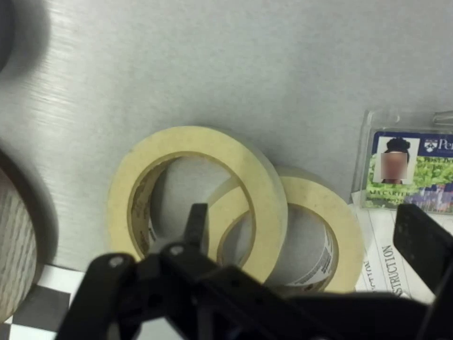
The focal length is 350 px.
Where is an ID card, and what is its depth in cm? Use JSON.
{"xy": [438, 171], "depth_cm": 22.8}
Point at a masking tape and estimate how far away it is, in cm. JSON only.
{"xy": [178, 142], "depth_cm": 19.8}
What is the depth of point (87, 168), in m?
0.240
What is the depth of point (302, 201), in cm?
21.6
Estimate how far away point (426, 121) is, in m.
0.225
